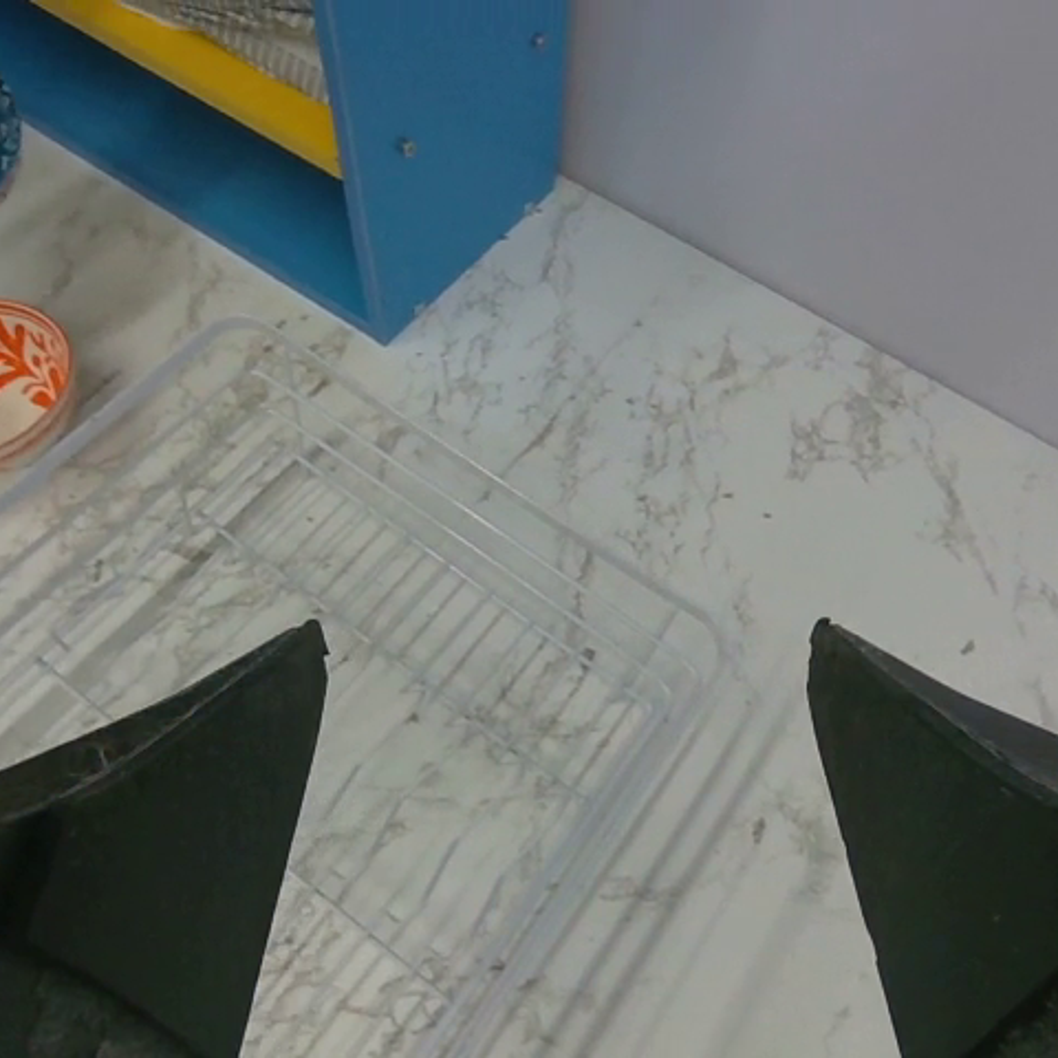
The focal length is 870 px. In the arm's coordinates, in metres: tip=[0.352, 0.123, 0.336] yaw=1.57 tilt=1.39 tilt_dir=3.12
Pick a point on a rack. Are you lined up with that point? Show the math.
Rack: at (519, 684)
Going straight down, the gripper lands at: (508, 897)
Offset right in the picture ~ 0.003 m
Offset up in the picture ~ 0.110 m
Picture right, in the arm's axes = (cos(yaw), sin(yaw)) = (cos(1.57), sin(1.57)) = (0.001, 1.000)
Picture up, in the arm's axes = (-sin(yaw), cos(yaw)) = (-1.000, 0.001)
Move = offset right * picture right + offset up * picture up = 0.003 * (0.001, 1.000) + 0.110 * (-1.000, 0.001) = (-0.110, 0.003) m
Goal = tip + move = (0.352, 0.123) + (-0.110, 0.003) = (0.242, 0.126) m
Length of the move = sqrt((-0.110)**2 + 0.003**2) = 0.110 m
Lined up (within 0.02 m)? 0.110 >= 0.02, so no
